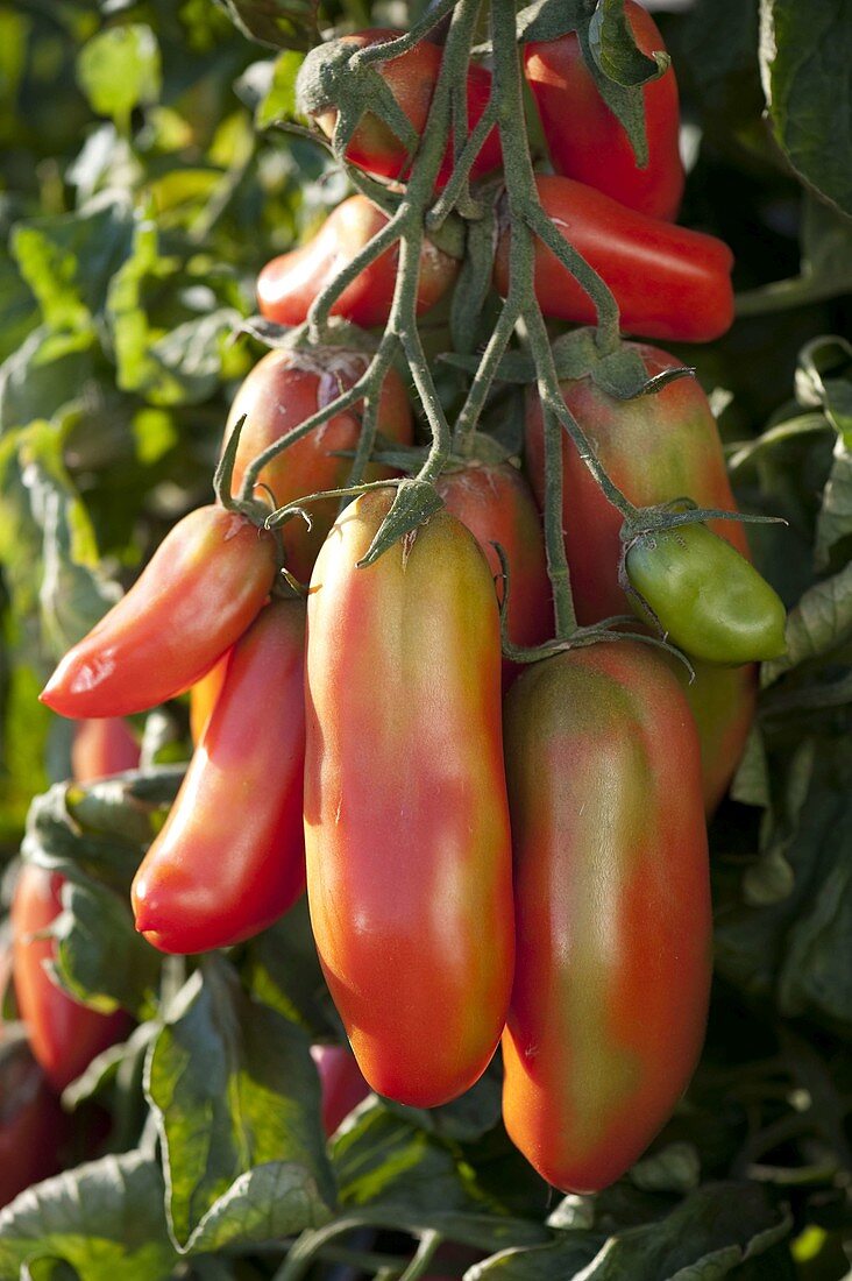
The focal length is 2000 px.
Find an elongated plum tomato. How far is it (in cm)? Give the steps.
Position in the image: (407, 804)
Endpoints: (387, 496), (423, 1105)
Apparent span = sqrt((423 - 387)^2 + (1105 - 496)^2) = 610 px
Real span ≈ 11.2 cm
Distance from the camera = focal length * real span / apparent span = 2000 * 11.2 / 610 = 36.7 cm
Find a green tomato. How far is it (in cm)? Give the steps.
Position in the image: (707, 596)
Endpoints: (634, 540), (782, 653)
Apparent span = sqrt((782 - 634)^2 + (653 - 540)^2) = 186 px
Real span ≈ 3.5 cm
Distance from the camera = focal length * real span / apparent span = 2000 * 3.5 / 186 = 37.6 cm
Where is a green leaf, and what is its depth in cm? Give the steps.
Position in the image: (236, 1116)
Endpoints: (211, 957), (258, 1239)
Apparent span = sqrt((258 - 211)^2 + (1239 - 957)^2) = 286 px
Real span ≈ 6.8 cm
Distance from the camera = focal length * real span / apparent span = 2000 * 6.8 / 286 = 47.6 cm
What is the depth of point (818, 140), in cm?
46.5
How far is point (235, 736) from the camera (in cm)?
40.0
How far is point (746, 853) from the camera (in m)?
0.466
